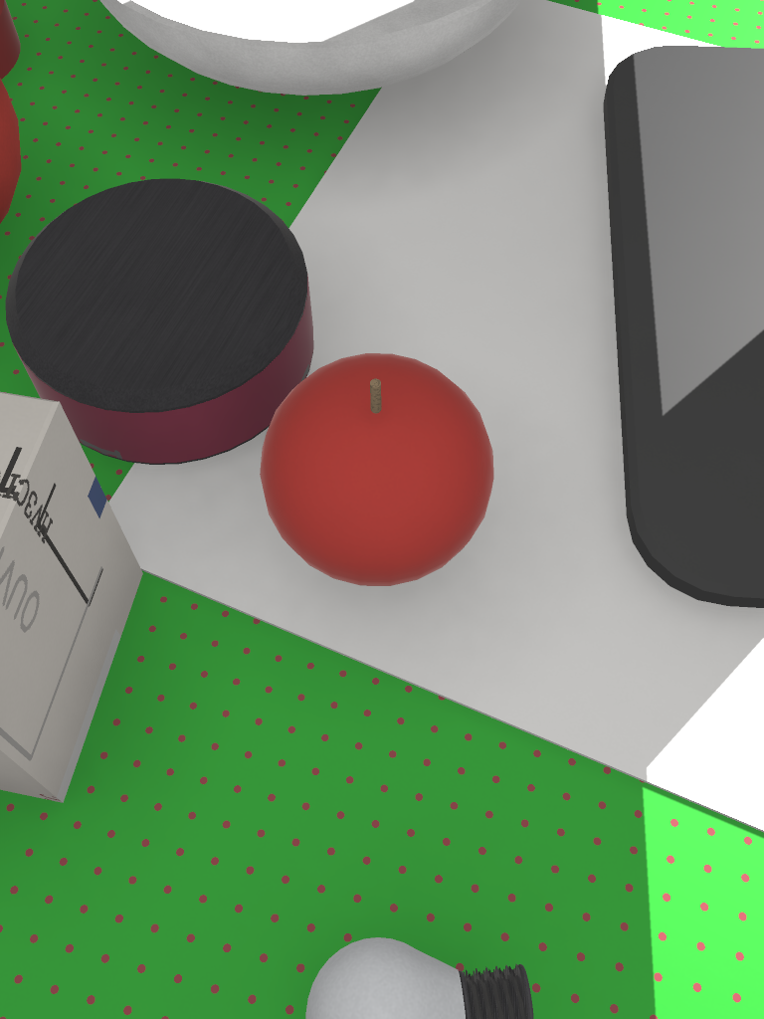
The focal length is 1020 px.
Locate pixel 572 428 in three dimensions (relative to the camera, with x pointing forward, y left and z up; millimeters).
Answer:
(302, -56, 24)

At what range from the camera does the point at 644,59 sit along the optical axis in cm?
36.6

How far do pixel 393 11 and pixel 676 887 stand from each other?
32.3cm

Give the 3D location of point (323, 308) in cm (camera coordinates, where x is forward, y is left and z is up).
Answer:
(32.4, 1.8, 6.4)

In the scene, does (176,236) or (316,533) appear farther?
(176,236)

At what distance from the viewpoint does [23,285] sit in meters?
0.284

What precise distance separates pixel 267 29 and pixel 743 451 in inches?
9.47

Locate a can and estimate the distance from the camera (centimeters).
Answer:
(163, 318), 27.8 centimeters

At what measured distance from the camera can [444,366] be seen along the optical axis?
31.3 cm

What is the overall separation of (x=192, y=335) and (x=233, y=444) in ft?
0.111

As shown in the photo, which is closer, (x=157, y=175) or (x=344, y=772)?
(x=344, y=772)

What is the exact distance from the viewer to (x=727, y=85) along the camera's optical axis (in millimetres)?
359

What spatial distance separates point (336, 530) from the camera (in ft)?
0.784

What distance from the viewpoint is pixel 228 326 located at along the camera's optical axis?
0.276 meters

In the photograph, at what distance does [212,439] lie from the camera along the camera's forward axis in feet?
0.937

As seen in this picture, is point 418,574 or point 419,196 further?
point 419,196

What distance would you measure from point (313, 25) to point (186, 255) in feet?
0.494

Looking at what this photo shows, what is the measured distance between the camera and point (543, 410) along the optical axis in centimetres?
30.5
